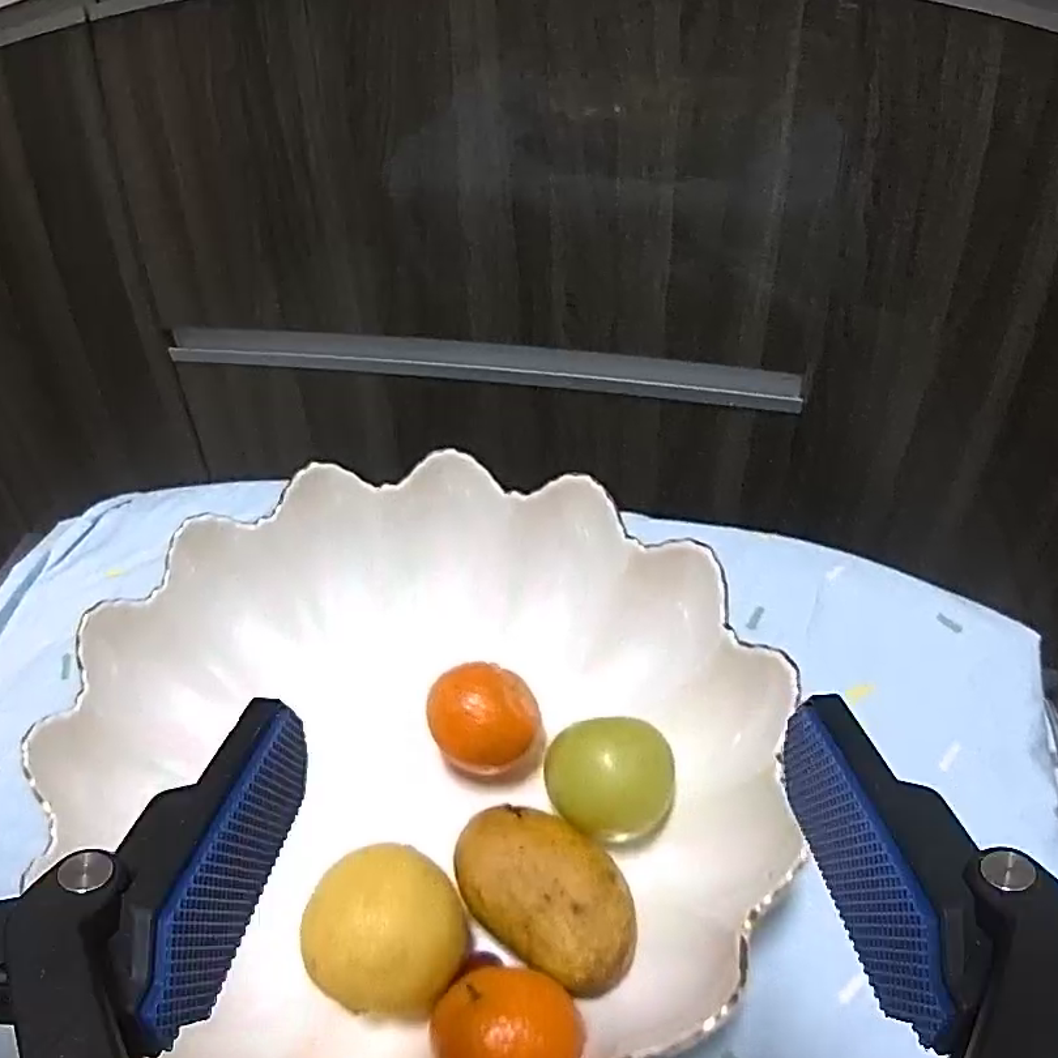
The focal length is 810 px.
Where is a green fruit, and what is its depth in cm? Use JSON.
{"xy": [608, 768], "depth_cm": 26.8}
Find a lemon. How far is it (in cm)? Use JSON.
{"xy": [383, 928], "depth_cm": 21.8}
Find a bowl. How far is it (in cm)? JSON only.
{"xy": [338, 604], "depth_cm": 35.8}
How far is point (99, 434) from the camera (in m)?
0.816
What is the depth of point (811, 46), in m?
0.444
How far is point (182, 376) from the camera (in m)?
0.738
